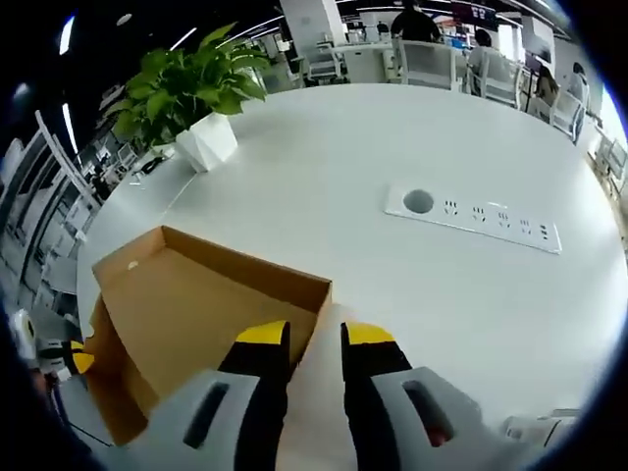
<question>Which of the spot at (374, 128) and the spot at (348, 166) is at the front, depth-wise?
A: the spot at (374, 128)
B: the spot at (348, 166)</question>
<answer>B</answer>
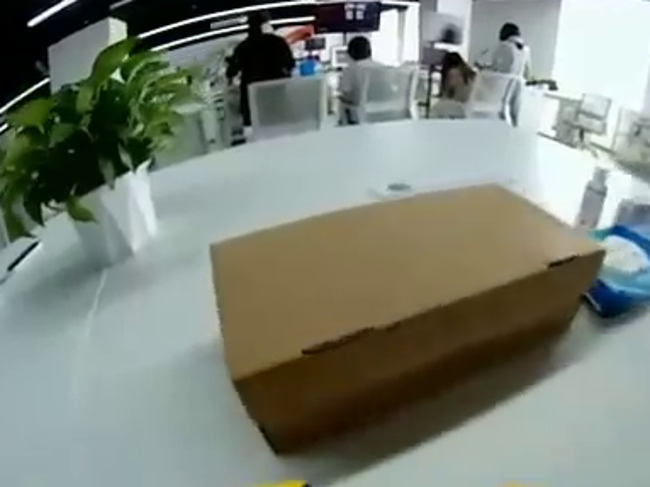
<question>Which of the spot at (364, 404) and the spot at (167, 97) is at the front, depth-wise?
A: the spot at (364, 404)
B: the spot at (167, 97)</question>
<answer>A</answer>
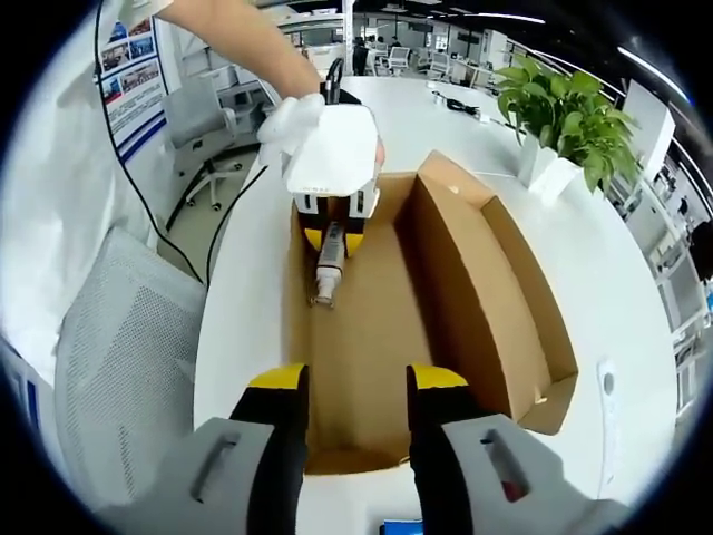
<question>Which of the spot at (445, 245) and the spot at (490, 174) is at the front, depth-wise?
A: the spot at (490, 174)
B: the spot at (445, 245)</question>
<answer>B</answer>
